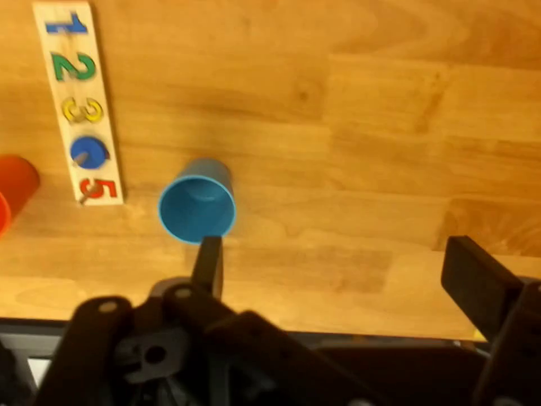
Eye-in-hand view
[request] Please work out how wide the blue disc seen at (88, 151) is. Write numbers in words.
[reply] four centimetres
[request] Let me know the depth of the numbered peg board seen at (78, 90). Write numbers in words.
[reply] forty-two centimetres
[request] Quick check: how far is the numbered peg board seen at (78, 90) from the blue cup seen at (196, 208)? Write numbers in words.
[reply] seventeen centimetres
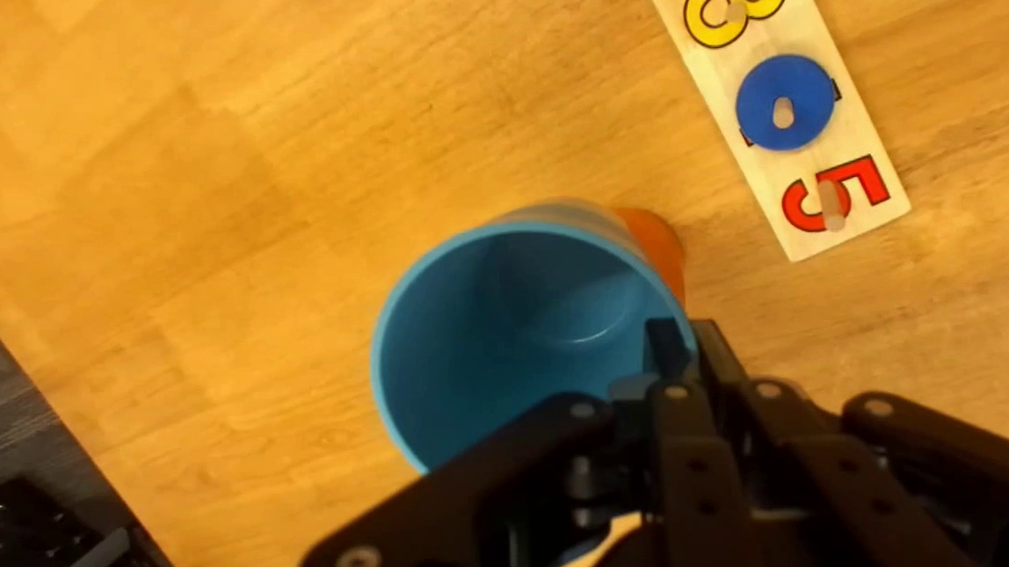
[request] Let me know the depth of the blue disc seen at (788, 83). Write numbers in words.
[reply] twenty-six centimetres
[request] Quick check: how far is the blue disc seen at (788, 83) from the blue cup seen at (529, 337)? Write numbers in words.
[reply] fourteen centimetres
